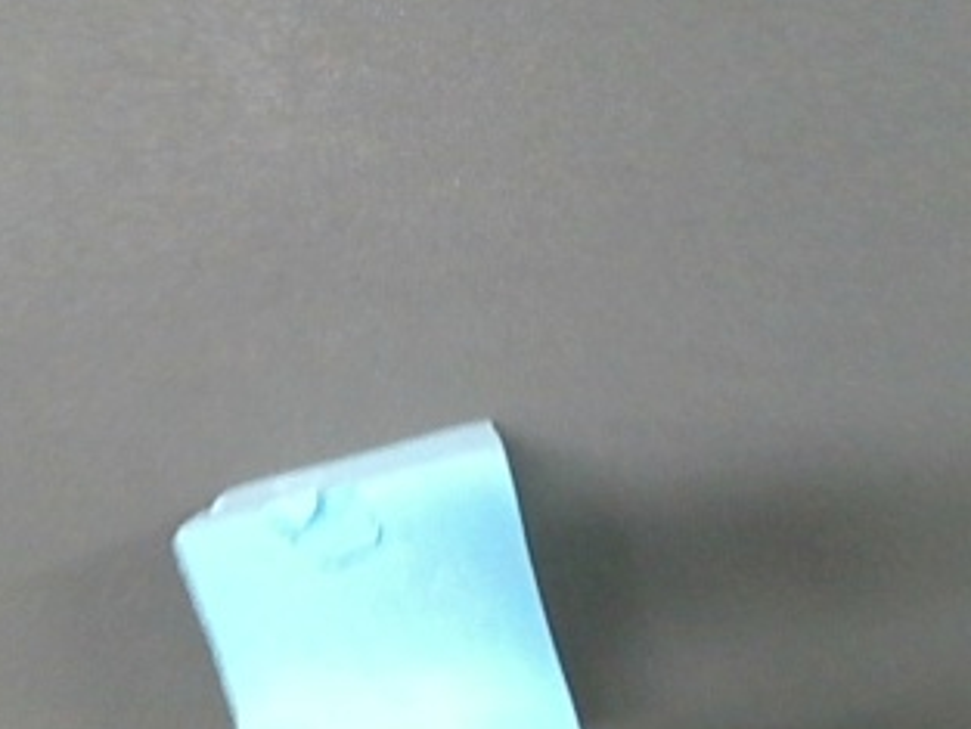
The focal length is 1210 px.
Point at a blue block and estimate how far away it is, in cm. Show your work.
Position in the image: (383, 625)
Edges: (218, 678), (541, 591)
Size in pixels = sqrt((541 - 218)^2 + (678 - 591)^2) = 335 px
Real size: about 6.0 cm
Distance = focal length * real size / size in pixels = 1210 * 6.0 / 335 = 21.7 cm
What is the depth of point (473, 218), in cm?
25.7
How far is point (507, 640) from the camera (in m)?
0.21
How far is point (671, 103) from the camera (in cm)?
25.1
